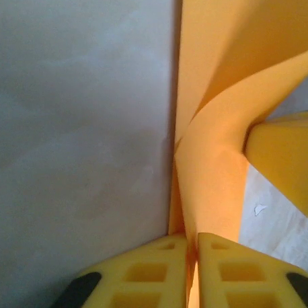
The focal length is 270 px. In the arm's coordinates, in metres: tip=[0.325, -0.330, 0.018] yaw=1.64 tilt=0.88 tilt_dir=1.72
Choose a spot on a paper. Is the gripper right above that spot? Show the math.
Paper: at (249, 60)
Spot straight below the gripper: (182, 238)
Offset right in the picture ≈ 0.026 m
Offset up in the picture ≈ 0.060 m
Picture right, in the arm's axes = (cos(yaw), sin(yaw)) = (cos(1.64), sin(1.64)) = (-0.069, 0.998)
Picture up, in the arm's axes = (-sin(yaw), cos(yaw)) = (-0.998, -0.069)
Move = offset right * picture right + offset up * picture up = 0.026 * (-0.069, 0.998) + 0.060 * (-0.998, -0.069) = (-0.062, 0.022) m
New position = tip + move = (0.325, -0.330) + (-0.062, 0.022) = (0.263, -0.308) m
Distance to move = sqrt((-0.062)^2 + 0.022^2) = 0.066 m
Lined up (within 0.02 m)? 0.066 >= 0.02, so no
